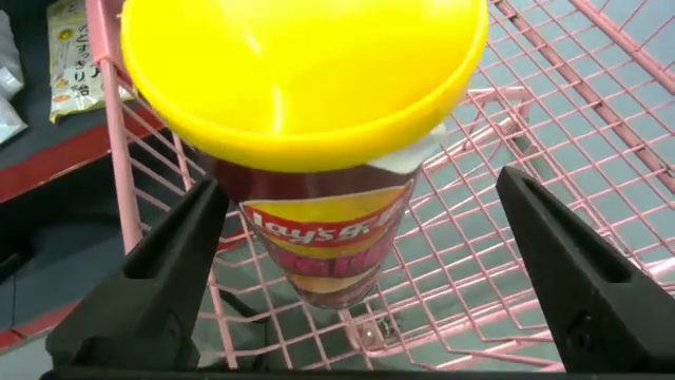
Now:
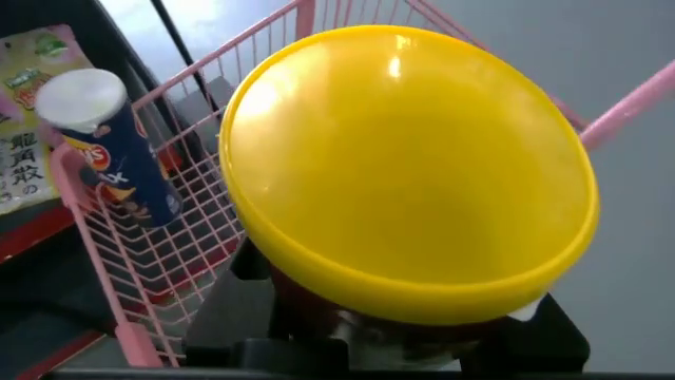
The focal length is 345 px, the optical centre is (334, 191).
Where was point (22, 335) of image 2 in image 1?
[113, 251]
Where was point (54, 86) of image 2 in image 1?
out of view
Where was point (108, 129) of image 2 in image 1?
out of view
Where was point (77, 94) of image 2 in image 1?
out of view
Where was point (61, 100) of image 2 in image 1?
out of view
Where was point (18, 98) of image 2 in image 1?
out of view
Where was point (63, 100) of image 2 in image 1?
out of view
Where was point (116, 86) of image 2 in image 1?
out of view
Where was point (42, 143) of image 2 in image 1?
hidden
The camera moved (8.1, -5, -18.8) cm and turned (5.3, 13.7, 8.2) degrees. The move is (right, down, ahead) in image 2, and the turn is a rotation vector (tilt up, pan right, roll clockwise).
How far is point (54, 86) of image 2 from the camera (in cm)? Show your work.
Match in image 1: out of view, so can't triangulate
Estimated depth: about 30.9 cm
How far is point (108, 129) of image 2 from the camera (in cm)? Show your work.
Match in image 1: out of view, so can't triangulate
Estimated depth: about 30.8 cm
